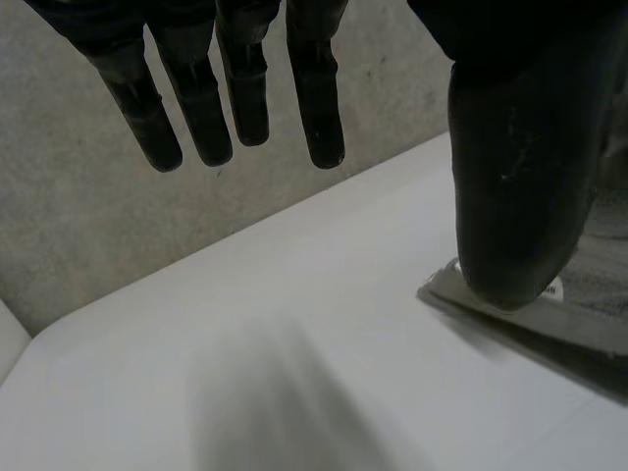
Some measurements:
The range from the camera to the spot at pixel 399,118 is 27 inches.
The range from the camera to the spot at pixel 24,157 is 19 inches.
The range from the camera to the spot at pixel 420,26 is 25 inches.
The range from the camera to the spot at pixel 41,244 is 21 inches.
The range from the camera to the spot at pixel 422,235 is 13 inches.
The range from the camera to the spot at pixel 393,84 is 26 inches.
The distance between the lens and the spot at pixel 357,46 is 24 inches.
